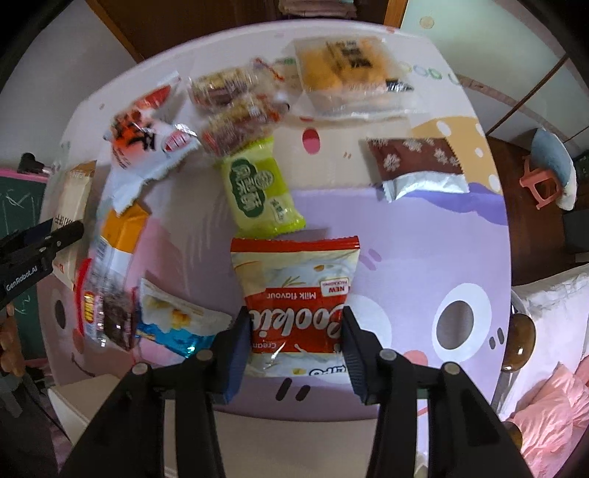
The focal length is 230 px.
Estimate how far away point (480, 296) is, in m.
0.138
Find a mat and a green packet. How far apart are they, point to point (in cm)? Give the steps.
Mat: pixel (412, 235), depth ≈ 14.8 cm
Green packet: pixel (258, 191), depth ≈ 14.1 cm
Offset in the image plane ≈ 11.3 cm
Depth offset = 14.8 − 14.1 = 0.7 cm
Straight-line distance = √(offset in the image plane² + depth offset²) = √(11.3² + 0.7²) = 11.3 cm
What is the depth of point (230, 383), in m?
0.067
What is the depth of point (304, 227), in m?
0.154
